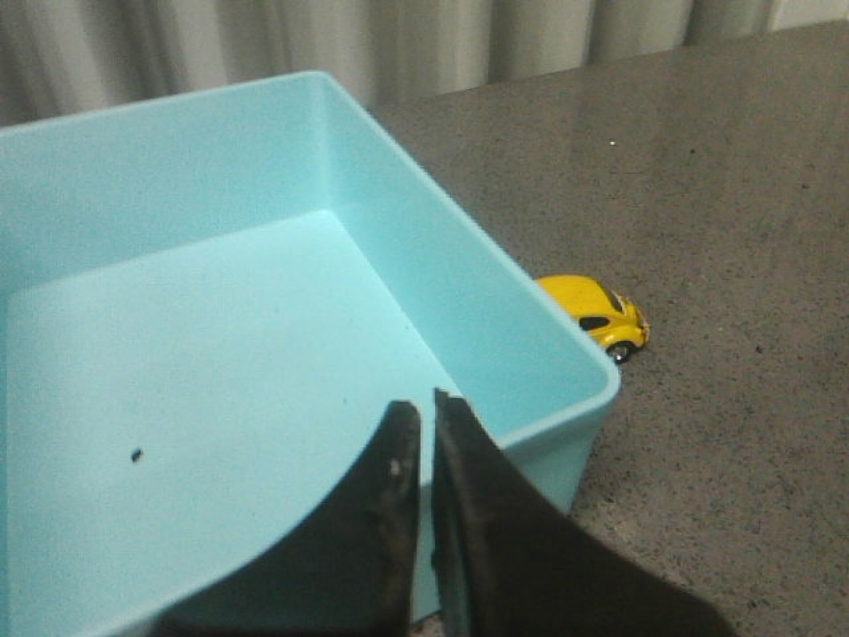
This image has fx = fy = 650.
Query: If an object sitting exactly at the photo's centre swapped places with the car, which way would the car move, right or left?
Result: left
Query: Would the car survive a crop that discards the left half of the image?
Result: yes
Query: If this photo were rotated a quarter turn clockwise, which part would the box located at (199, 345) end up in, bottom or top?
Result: top
